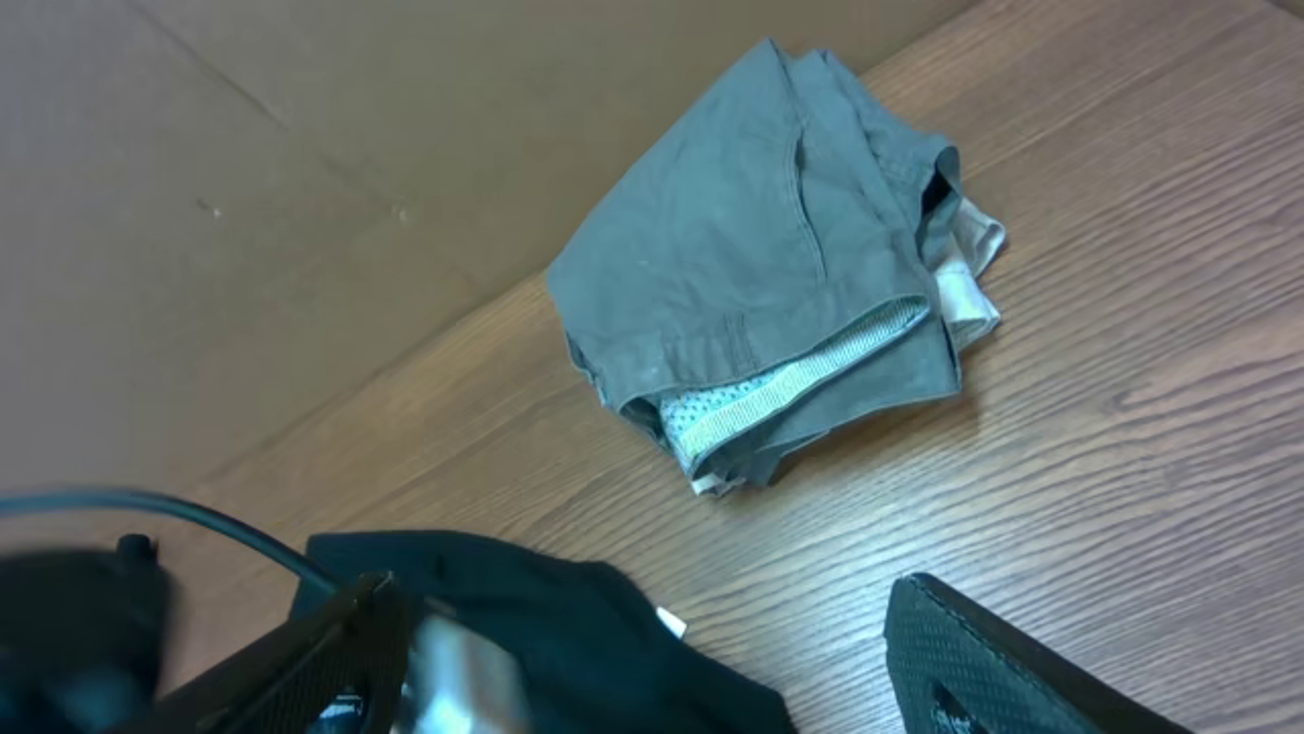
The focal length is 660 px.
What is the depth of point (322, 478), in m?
0.71
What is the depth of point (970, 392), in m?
0.45
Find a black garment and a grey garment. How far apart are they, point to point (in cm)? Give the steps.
Black garment: at (618, 679), depth ≈ 46.4 cm
Grey garment: at (767, 231), depth ≈ 46.0 cm
Gap in the image plane ≈ 33.1 cm
Depth gap = 46.4 - 46.0 = 0.4 cm
Distance = sqrt(gap in the image plane^2 + depth gap^2) = sqrt(33.1^2 + 0.4^2) = 33.1 cm
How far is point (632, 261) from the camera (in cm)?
50.2
